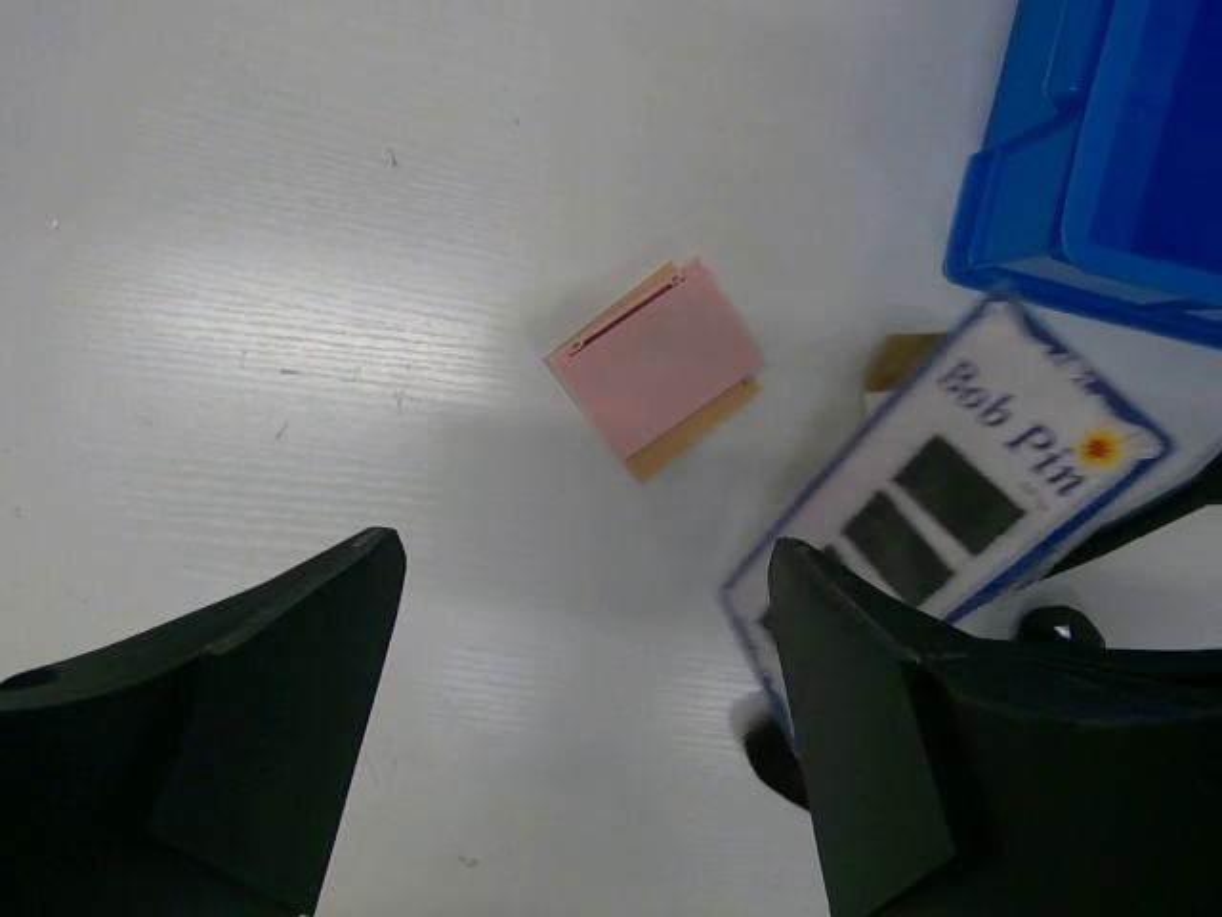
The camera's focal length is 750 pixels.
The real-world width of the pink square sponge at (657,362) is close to 7.4 cm.
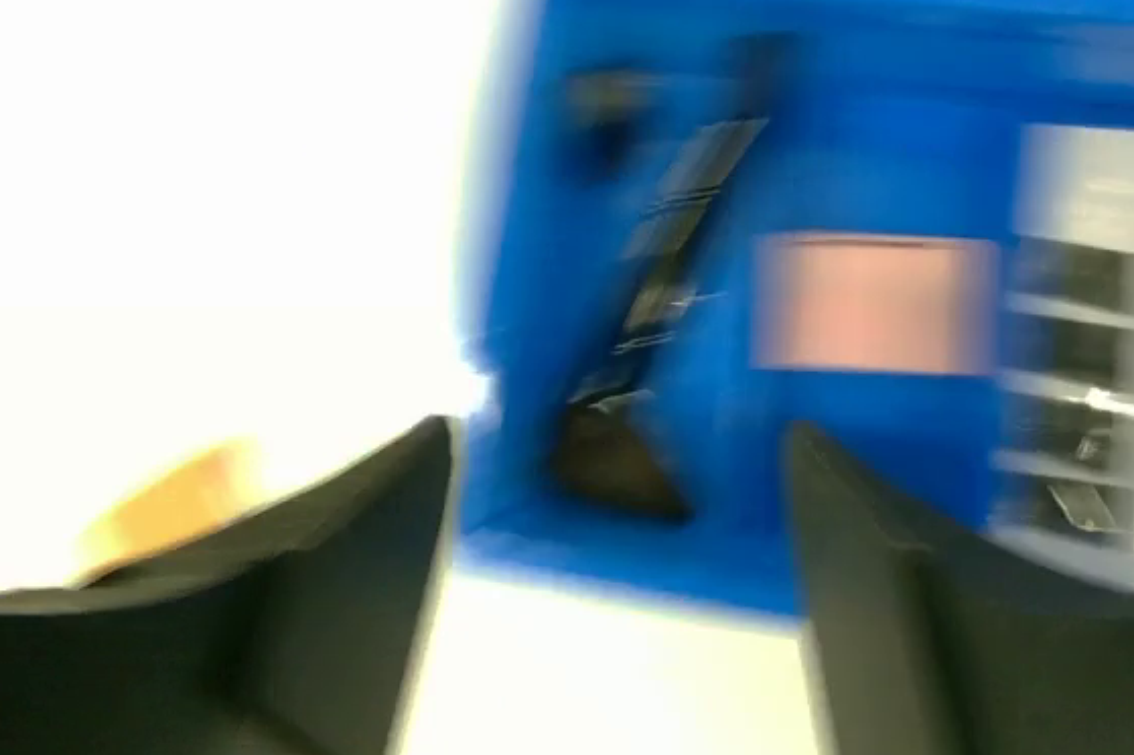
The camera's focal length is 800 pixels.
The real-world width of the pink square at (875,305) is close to 5.4 cm.
